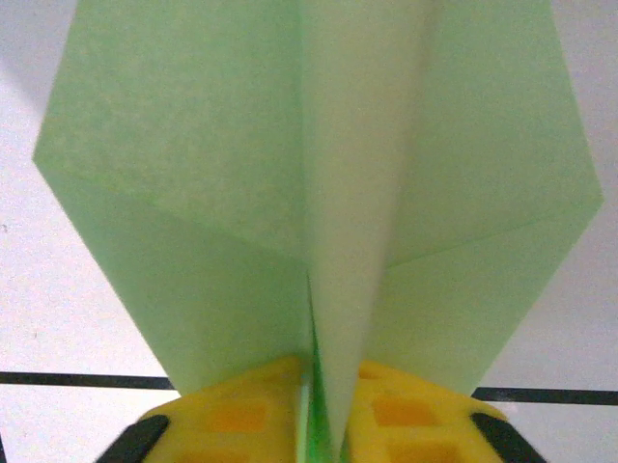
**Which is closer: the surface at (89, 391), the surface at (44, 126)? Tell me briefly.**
It's the surface at (44, 126).

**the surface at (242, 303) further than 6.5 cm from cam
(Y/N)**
Y

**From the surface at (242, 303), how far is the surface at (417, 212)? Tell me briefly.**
4.2 cm or so.

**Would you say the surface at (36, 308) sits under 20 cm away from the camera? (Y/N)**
Y

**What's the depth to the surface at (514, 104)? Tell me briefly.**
7.6 cm.

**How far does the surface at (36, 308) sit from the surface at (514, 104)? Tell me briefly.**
Close to 12.7 cm.

